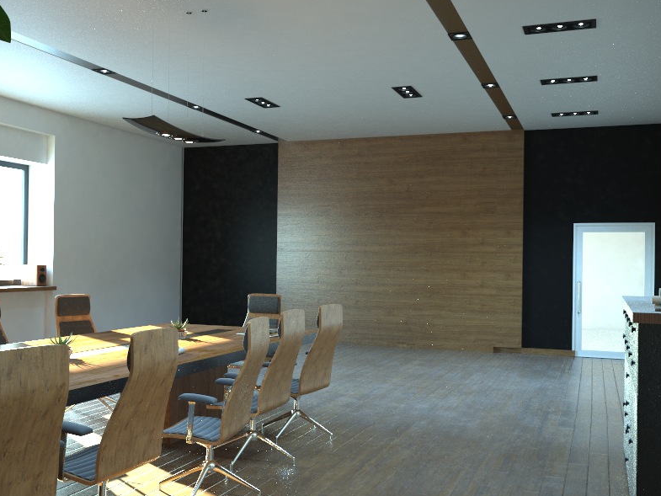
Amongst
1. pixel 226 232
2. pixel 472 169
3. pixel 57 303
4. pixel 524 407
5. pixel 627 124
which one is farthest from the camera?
pixel 226 232

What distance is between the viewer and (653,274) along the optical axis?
11.8 meters

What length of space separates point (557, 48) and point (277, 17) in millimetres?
2985

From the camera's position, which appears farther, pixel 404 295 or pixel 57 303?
pixel 404 295

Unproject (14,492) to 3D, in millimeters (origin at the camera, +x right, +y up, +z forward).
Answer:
(-1282, -991, 2972)

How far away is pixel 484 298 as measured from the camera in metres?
12.6

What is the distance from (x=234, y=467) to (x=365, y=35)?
436cm

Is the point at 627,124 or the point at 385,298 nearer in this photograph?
the point at 627,124

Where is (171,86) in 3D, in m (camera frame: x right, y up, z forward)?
(-2.05, 2.08, 9.58)

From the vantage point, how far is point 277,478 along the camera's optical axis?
5.03 meters

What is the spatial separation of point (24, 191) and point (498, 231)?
7632 millimetres

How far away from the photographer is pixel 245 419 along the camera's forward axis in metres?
4.78

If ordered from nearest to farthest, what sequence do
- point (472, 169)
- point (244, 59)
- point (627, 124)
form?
point (244, 59) < point (627, 124) < point (472, 169)

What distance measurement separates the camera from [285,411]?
7.31 m

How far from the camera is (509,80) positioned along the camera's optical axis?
9.18m

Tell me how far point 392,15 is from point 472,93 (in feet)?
10.9

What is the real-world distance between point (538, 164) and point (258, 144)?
5136 millimetres

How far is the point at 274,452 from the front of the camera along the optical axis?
571 cm

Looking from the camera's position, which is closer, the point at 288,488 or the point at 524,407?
the point at 288,488

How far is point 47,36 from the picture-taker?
747 centimetres

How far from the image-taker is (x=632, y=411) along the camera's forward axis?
175 inches

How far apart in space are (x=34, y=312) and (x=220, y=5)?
21.2 feet

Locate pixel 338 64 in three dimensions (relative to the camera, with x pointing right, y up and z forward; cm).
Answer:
(9, 208, 848)
